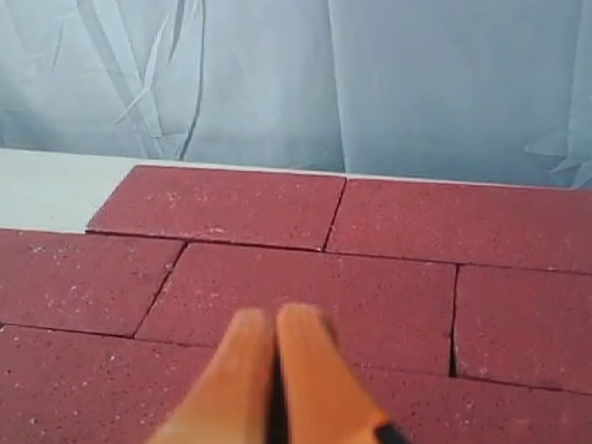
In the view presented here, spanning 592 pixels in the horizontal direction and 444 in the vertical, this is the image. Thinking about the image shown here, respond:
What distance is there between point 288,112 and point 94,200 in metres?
0.24

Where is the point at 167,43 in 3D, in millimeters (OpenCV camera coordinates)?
(-148, -207, 795)

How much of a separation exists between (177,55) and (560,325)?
512 millimetres

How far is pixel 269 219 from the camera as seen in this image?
65.0 centimetres

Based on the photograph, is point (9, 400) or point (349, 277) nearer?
point (9, 400)

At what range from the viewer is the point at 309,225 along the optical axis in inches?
25.02

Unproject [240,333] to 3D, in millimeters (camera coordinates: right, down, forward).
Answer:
(-8, 16, 105)

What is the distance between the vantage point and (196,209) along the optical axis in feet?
2.22

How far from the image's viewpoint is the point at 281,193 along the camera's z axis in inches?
26.91

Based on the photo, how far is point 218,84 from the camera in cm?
81.0

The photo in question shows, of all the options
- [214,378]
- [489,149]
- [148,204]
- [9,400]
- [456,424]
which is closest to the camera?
[214,378]

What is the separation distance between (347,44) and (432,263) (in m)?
0.28

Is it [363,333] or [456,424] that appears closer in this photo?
[456,424]

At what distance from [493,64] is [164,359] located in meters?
0.45

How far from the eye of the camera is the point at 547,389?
47.2 cm

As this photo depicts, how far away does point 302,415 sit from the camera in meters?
0.09

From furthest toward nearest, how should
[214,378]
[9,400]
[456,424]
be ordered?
[9,400] > [456,424] > [214,378]

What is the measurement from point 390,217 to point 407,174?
0.654 ft

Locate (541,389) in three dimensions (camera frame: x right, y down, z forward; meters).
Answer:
(0.160, 0.109, 0.471)

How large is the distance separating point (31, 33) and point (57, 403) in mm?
514

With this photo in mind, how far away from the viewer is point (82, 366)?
0.53 metres

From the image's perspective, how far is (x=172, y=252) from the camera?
2.061ft

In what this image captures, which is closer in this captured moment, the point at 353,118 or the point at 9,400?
the point at 9,400
